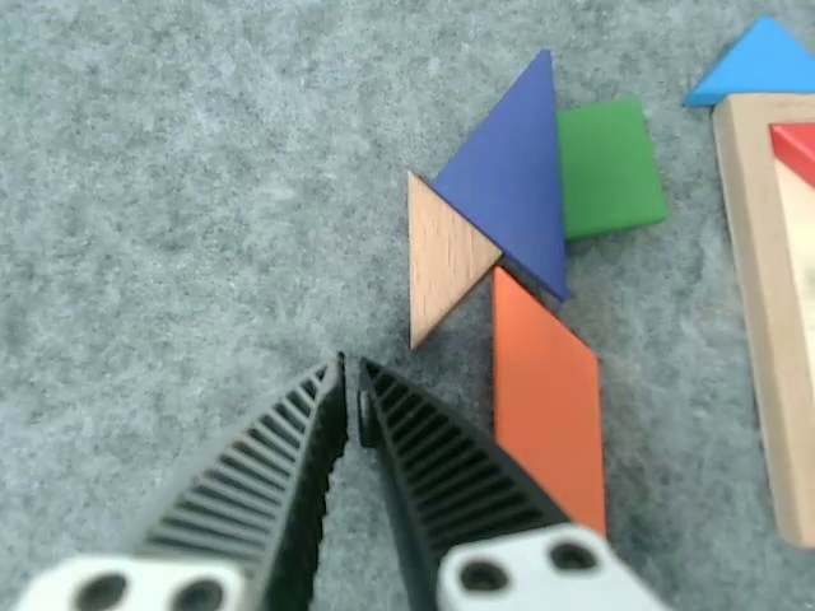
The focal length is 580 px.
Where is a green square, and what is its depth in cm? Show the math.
Pixel: (609, 168)
Edges: (594, 104), (618, 231)
Span in the image = √((618 − 594)² + (231 − 104)²) = 129 px
Physical span ≈ 3.2 cm
Distance = focal length × physical span / span in the image = 580 × 3.2 / 129 = 14.4 cm
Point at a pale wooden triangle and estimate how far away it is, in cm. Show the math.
Pixel: (438, 255)
Edges: (408, 260), (499, 259)
Span in the image = √((499 − 408)² + (260 − 259)²) = 91 px
Physical span ≈ 2.1 cm
Distance = focal length × physical span / span in the image = 580 × 2.1 / 91 = 13.4 cm
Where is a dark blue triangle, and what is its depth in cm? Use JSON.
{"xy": [517, 192], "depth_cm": 13.6}
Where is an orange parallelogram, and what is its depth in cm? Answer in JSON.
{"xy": [549, 395], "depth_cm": 12.8}
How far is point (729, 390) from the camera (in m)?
0.144
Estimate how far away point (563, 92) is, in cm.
15.7
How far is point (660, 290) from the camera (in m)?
0.147
